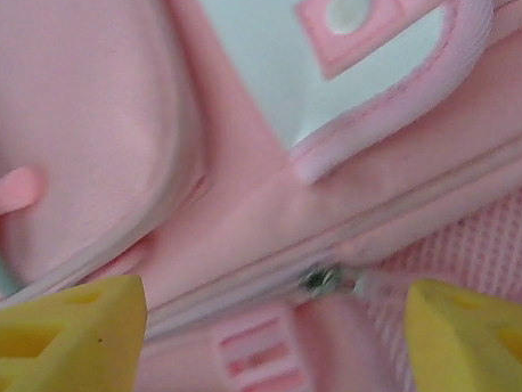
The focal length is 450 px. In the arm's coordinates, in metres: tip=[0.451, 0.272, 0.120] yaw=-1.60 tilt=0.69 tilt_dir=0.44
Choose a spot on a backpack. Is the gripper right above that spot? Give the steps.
Backpack: pixel (229, 83)
Where the gripper would land: (325, 269)
Offset right in the picture ≈ -0.027 m
Offset up in the picture ≈ 0.057 m
Picture right, in the arm's axes = (cos(yaw), sin(yaw)) = (cos(-1.60), sin(-1.60)) = (-0.029, -1.000)
Picture up, in the arm's axes = (-sin(yaw), cos(yaw)) = (1.000, -0.029)
Move = offset right × picture right + offset up × picture up = -0.027 × (-0.029, -1.000) + 0.057 × (1.000, -0.029) = (0.058, 0.025) m
New position = tip + move = (0.451, 0.272) + (0.058, 0.025) = (0.509, 0.297) m
Length of the move = √(0.058² + 0.025²) = 0.063 m
Lined up (within 0.02 m)? 0.063 ≥ 0.02, so no
